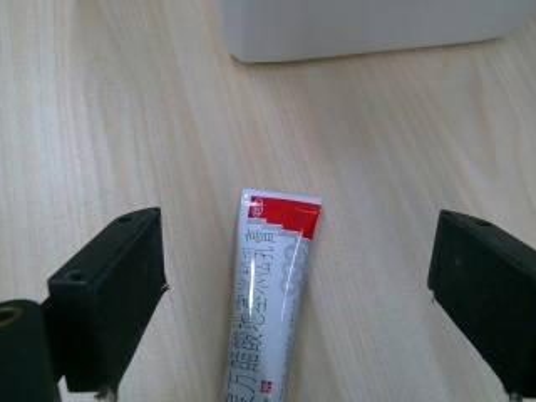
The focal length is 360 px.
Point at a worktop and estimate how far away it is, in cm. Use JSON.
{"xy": [411, 151], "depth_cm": 17.5}
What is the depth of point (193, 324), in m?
0.14
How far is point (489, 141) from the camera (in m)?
0.18
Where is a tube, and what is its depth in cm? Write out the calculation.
Location: (270, 293)
Edge pixels: (233, 294), (298, 302)
Span in the image = √((298 − 233)² + (302 − 294)²) = 65 px
Actual span ≈ 2.4 cm
Depth = focal length × actual span / span in the image = 360 × 2.4 / 65 = 13.3 cm
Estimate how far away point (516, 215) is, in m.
0.17
